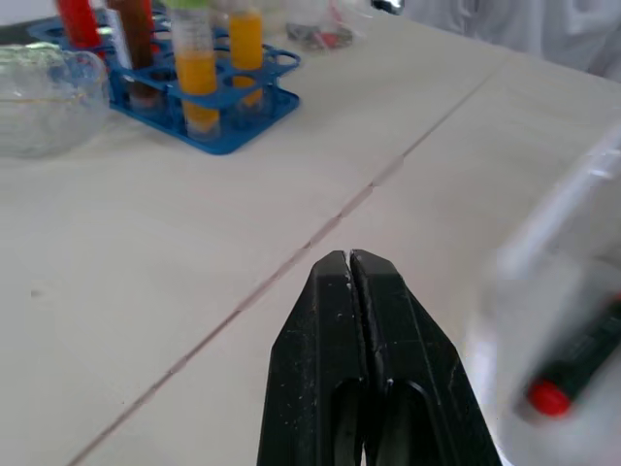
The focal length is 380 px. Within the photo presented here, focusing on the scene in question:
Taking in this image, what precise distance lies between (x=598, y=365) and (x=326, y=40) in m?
0.456

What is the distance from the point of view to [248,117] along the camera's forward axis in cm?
33.5

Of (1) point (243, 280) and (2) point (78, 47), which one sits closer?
(1) point (243, 280)

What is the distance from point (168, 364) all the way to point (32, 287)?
0.090m

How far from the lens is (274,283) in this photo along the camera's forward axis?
22.2 centimetres

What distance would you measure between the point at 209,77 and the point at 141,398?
0.231m

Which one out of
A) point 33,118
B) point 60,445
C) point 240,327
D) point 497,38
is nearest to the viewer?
point 60,445

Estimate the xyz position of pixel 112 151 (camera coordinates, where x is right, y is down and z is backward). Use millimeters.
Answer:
(-154, -65, -298)

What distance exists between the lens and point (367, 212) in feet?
0.895

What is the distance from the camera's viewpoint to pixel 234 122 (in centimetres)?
32.8

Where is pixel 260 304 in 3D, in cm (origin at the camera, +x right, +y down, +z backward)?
(-2.7, 3.8, -21.2)

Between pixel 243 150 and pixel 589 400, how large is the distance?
10.96 inches

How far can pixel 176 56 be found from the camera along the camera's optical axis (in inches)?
11.00

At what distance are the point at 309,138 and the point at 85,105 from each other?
182 millimetres

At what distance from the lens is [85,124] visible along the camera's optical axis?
30.2 cm

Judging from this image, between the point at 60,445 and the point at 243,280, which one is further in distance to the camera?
the point at 243,280

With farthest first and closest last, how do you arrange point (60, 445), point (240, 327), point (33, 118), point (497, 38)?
point (497, 38) > point (33, 118) > point (240, 327) > point (60, 445)

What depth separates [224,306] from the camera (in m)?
0.208

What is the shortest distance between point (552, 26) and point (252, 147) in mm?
770

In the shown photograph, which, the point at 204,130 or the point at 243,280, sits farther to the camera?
the point at 204,130

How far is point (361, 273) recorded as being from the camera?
80 mm

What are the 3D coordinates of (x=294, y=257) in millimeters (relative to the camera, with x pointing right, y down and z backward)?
(-9, 14, -237)

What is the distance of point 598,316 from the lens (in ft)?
0.716
